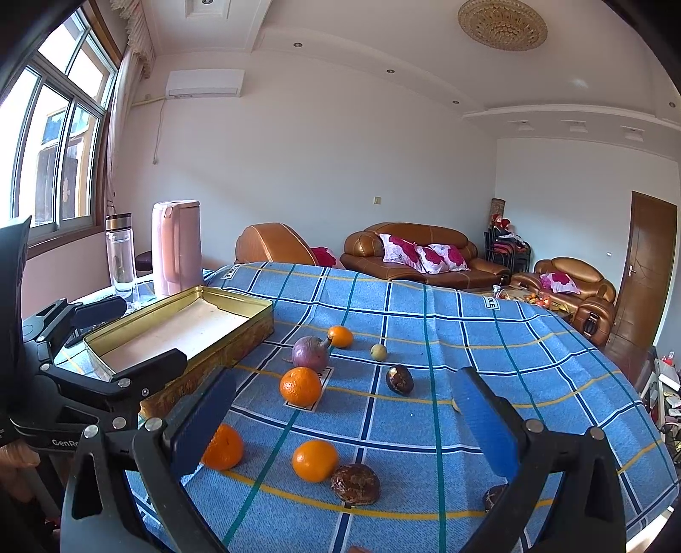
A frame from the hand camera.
**What's the distance from my viewpoint to pixel (147, 207) (centimetres)? Roughly is fine.**
It's roughly 192 centimetres from the lens.

**How far away does pixel (156, 166) sit from the point where this was shot (centimetres)? Roughly is fine.**
Depth: 182 centimetres.

**Depth to pixel (310, 472), please. Give it in centimetres. Roughly is fine.**
The depth is 17 centimetres.

**How far do you reckon pixel (147, 207) is from pixel (504, 243) (centimetres)? Roughly is fine.**
Looks like 455 centimetres.

**Judging by depth only, is pixel (504, 243) nearer to the viewer than pixel (311, 134)? Reply YES or NO.**
NO.

**Is pixel (506, 406) at less than 10 centimetres from the camera? Reply YES or NO.**
YES.

**Straight-line distance, pixel (559, 242) to pixel (310, 472) (centimetres)? Roughly is fine.**
Around 440 centimetres, point to point.

